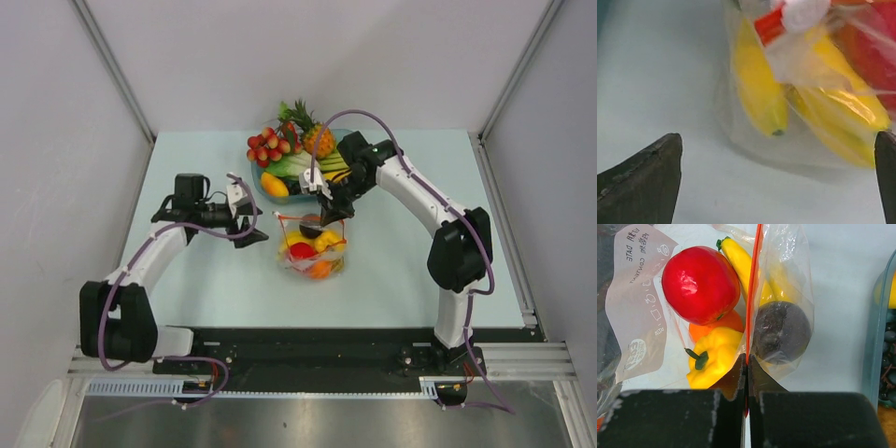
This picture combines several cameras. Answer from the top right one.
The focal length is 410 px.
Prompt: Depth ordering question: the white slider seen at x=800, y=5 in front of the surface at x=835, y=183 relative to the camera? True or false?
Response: true

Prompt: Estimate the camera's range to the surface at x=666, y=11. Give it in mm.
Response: ~352 millimetres

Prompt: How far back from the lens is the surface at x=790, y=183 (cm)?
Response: ~30.1 centimetres

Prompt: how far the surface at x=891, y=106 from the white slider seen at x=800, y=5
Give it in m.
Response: ~0.108 metres

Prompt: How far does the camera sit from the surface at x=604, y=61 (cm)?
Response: ~33.9 centimetres

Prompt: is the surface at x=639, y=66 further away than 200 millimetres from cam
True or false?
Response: true

